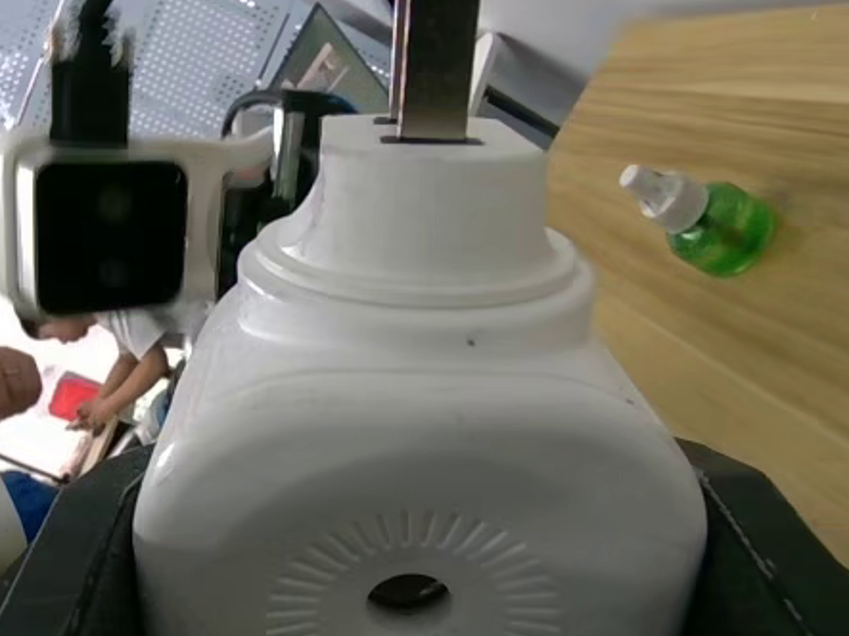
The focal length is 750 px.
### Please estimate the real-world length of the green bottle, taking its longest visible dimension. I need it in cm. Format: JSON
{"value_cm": 8.1}

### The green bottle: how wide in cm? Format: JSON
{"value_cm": 3.5}

